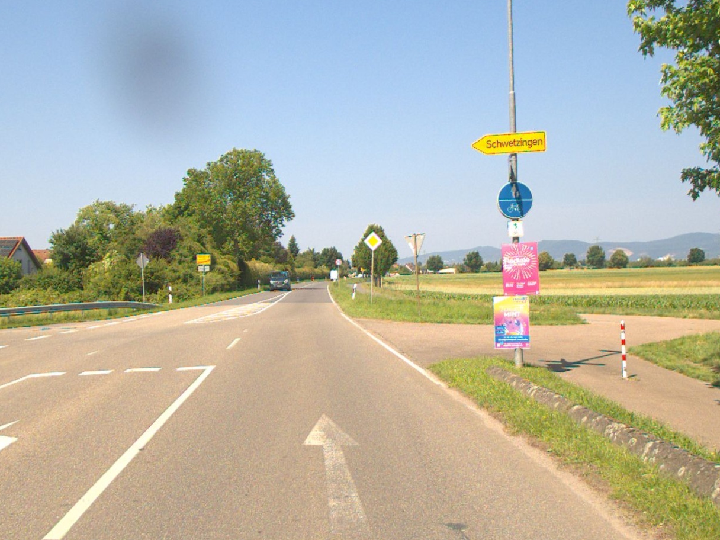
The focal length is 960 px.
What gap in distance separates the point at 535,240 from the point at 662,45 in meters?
3.83

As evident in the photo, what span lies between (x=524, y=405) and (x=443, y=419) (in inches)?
38.1

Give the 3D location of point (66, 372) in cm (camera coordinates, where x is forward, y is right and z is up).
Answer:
(1567, -486, -161)

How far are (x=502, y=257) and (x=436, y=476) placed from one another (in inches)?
374

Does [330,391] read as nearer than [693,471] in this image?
No

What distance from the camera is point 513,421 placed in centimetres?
934

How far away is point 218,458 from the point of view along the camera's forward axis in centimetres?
788

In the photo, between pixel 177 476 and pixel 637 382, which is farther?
pixel 637 382

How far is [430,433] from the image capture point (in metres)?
9.00

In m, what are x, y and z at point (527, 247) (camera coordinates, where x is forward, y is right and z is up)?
(16.21, 2.82, 0.37)

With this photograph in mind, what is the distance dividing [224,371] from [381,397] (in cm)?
406

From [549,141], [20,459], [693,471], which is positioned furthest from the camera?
[549,141]

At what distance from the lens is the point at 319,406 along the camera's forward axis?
35.6 ft

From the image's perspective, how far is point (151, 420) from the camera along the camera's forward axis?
982 centimetres

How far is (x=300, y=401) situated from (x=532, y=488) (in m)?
4.95

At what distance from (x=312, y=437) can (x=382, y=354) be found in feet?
28.5

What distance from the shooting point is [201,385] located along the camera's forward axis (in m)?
13.0

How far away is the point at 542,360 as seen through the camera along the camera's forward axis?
721 inches

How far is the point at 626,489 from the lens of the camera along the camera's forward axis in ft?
21.6

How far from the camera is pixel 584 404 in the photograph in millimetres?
11343

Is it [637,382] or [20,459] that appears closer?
[20,459]

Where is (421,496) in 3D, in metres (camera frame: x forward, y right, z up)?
(6.46, 0.42, -1.45)

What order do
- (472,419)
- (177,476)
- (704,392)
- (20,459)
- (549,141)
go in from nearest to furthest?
(177,476), (20,459), (472,419), (704,392), (549,141)
